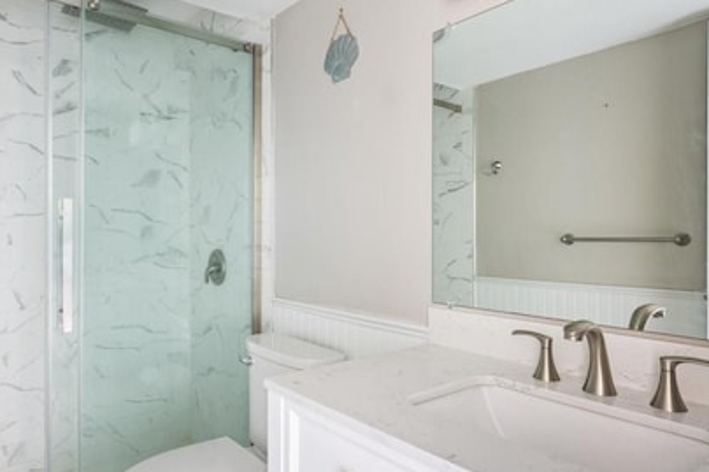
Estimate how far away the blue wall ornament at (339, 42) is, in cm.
176.4
